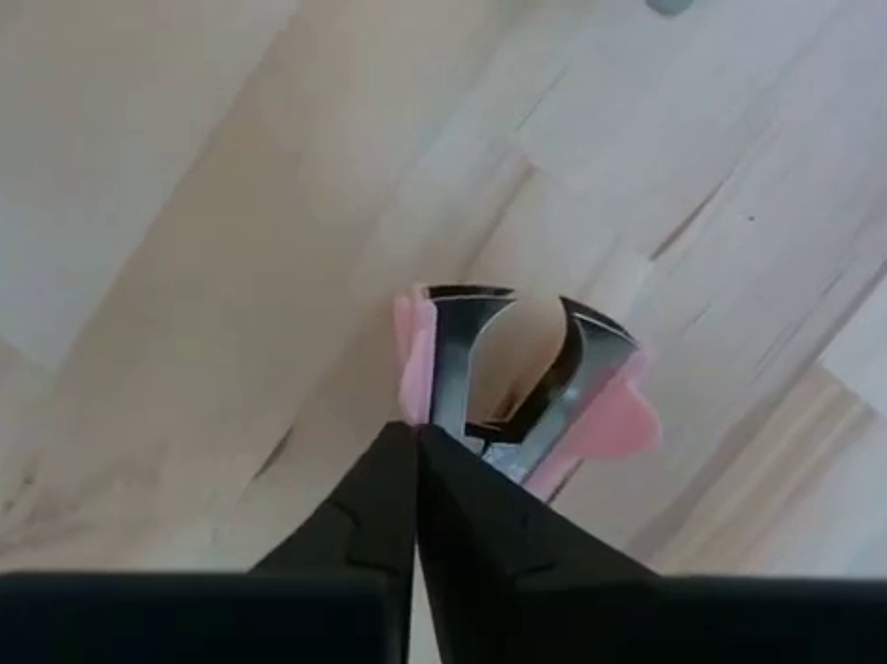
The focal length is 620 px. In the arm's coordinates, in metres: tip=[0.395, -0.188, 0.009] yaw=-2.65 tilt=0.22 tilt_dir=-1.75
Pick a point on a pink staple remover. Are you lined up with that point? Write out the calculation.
Pink staple remover: at (585, 417)
Spot straight below the gripper: (397, 422)
Gap right in the image ≈ 0.035 m
Gap up in the image ≈ 0.003 m
Image right, in the arm's axes = (cos(yaw), sin(yaw)) = (cos(-2.65), sin(-2.65)) = (-0.882, -0.472)
Image up, in the arm's axes = (-sin(yaw), cos(yaw)) = (0.472, -0.882)
Move = gap right × image right + gap up × image up = 0.035 × (-0.882, -0.472) + 0.003 × (0.472, -0.882) = (-0.029, -0.019) m
New position = tip + move = (0.395, -0.188) + (-0.029, -0.019) = (0.366, -0.207) m
Distance to move = √((-0.029)² + (-0.019)²) = 0.035 m
Lined up (within 0.02 m)? 0.035 ≥ 0.02, so no
